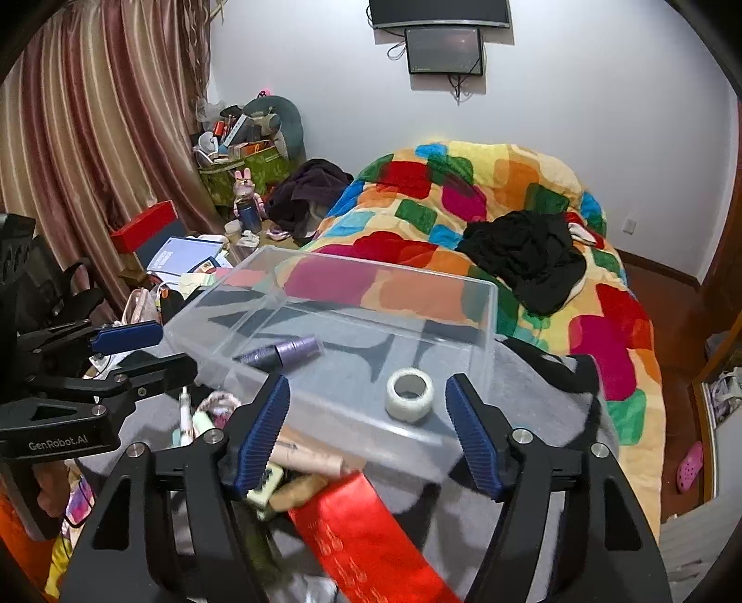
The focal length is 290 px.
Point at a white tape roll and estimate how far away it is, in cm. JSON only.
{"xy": [408, 388], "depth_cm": 22.6}
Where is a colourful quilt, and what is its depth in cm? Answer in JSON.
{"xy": [406, 212], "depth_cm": 68.5}
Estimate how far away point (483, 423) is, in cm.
8.0
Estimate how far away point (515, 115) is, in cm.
113.7
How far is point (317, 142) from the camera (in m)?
1.673
